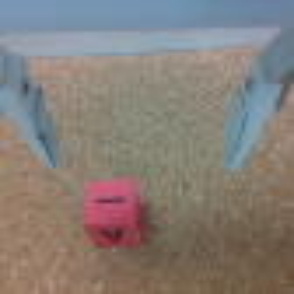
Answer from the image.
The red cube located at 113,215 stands 36 mm high.
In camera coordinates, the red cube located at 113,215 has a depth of 242 mm.
